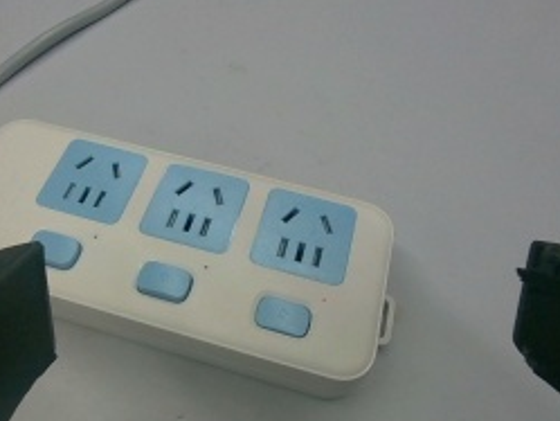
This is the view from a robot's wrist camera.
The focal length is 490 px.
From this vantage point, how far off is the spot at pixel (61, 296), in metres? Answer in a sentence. The spot at pixel (61, 296) has a depth from the camera of 0.159 m.
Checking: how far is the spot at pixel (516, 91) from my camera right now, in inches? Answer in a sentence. Along the camera's viewing axis, the spot at pixel (516, 91) is 10.9 in out.
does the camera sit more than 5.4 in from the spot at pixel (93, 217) yes
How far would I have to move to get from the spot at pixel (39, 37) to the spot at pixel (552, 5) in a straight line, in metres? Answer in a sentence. The vector from the spot at pixel (39, 37) to the spot at pixel (552, 5) has a length of 0.310 m.
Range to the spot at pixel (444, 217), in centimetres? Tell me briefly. The spot at pixel (444, 217) sits 22.6 cm from the camera.
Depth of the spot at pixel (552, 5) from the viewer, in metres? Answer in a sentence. The spot at pixel (552, 5) lies at roughly 0.323 m from the camera.
